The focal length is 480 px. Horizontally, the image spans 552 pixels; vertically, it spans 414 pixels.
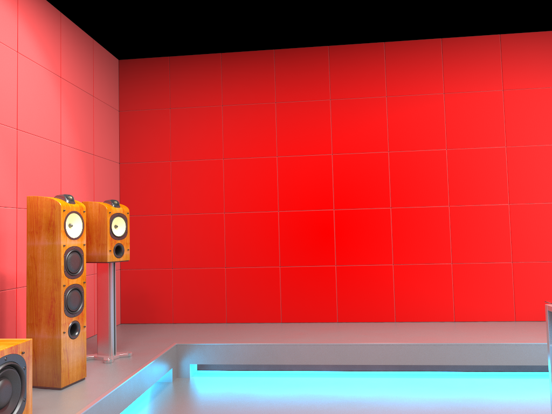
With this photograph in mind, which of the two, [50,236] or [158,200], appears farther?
[158,200]

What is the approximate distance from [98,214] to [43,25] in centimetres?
142

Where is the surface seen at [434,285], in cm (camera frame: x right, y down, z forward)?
(137, 69, 415)

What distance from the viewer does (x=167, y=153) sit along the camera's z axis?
4.47 m

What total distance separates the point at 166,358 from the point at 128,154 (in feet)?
6.71

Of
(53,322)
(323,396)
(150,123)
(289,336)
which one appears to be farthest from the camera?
(150,123)

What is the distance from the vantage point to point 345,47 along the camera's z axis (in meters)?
4.35

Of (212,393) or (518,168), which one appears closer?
(212,393)

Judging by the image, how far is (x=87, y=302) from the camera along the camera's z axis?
3841 mm

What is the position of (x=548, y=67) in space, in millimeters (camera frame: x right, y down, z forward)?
(2364, -1214, 4148)

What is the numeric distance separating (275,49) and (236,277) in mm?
2122

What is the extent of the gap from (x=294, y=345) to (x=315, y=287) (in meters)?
0.87

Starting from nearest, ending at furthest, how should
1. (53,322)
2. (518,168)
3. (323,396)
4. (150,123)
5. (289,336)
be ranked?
(53,322) < (323,396) < (289,336) < (518,168) < (150,123)

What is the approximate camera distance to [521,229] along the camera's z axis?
4.10 meters

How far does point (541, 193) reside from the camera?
13.4ft

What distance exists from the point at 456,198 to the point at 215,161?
217cm

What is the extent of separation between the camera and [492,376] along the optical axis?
3383 mm

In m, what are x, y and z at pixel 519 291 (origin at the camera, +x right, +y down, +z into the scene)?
(2.08, 0.72, 4.07)

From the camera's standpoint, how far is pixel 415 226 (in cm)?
420

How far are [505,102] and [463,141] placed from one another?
19.2 inches

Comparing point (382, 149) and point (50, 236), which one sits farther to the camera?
point (382, 149)

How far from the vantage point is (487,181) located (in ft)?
13.6

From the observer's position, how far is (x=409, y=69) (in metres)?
4.27
